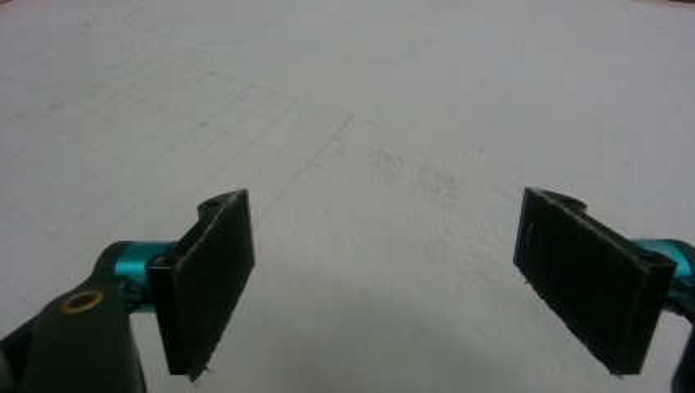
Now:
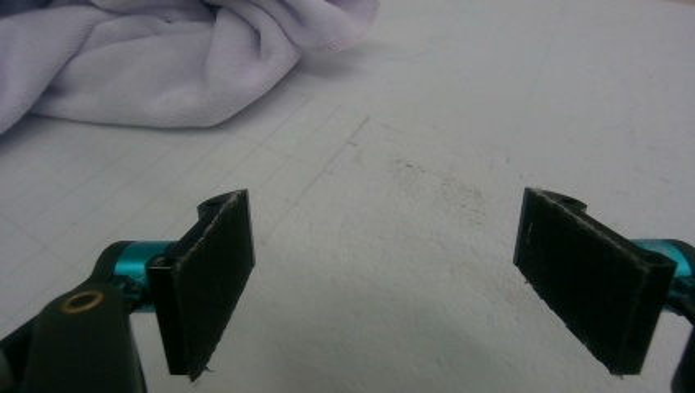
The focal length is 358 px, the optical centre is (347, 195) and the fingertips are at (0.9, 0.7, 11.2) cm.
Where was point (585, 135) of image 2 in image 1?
[555, 125]
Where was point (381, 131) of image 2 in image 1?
[363, 127]
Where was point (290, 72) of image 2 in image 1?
[280, 76]
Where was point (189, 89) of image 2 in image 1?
[183, 92]
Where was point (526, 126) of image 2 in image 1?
[500, 119]
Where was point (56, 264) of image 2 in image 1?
[63, 252]
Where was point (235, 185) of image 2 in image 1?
[228, 179]
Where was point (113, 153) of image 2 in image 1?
[115, 153]
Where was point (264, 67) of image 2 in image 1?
[254, 72]
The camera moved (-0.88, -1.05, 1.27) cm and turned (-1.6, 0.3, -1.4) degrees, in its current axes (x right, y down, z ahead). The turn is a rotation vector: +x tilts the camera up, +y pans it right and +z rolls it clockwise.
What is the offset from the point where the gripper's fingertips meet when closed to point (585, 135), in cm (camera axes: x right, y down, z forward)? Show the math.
In image 1: (555, 125)
Lens distortion: small
Corrected for the turn = (555, 125) rotated by (1.6, -0.3, 1.4) degrees = (555, 120)
Disparity in x = 555 − 585 = -30 px
Pixels from centre = 555 − 347 = 208 px
Depth = (focal length × move right − pixels from centre × move ahead) ÷ disparity = (358 × (-0.88) − 208 × 1.27) ÷ (-30) = (-315.04 − 264.16) ÷ (-30) = -579.2 ÷ (-30) = 19.3 cm
Right of the camera ≈ 13.0 cm
Down from the camera ≈ -3.3 cm
Offset = (right, down, depth) − fingertips = (13.0, -3.3, 19.3) − (0.9, 0.7, 11.2) = (12.1, -4.0, 8.1) cm
Between the fingers? no
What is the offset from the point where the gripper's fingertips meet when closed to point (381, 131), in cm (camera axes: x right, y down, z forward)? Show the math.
In image 1: (363, 127)
Lens distortion: small
Corrected for the turn = (363, 127) rotated by (1.6, -0.3, 1.4) degrees = (363, 117)
Disparity in x = 363 − 381 = -18 px
Pixels from centre = 363 − 347 = 16 px
Depth = (focal length × move right − pixels from centre × move ahead) ÷ disparity = (358 × (-0.88) − 16 × 1.27) ÷ (-18) = (-315.04 − 20.32) ÷ (-18) = -335.36 ÷ (-18) = 18.6 cm
Right of the camera = (x − centre x) × depth ÷ focal length = (381 − 347) × 18.6 ÷ 358 = 1.8 cm
Down from the camera = (y − centre y) × depth ÷ focal length = (131 − 195) × 18.6 ÷ 358 = -3.3 cm
Offset = (right, down, depth) − fingertips = (1.8, -3.3, 18.6) − (0.9, 0.7, 11.2) = (0.9, -4.0, 7.4) cm
Between the fingers? no
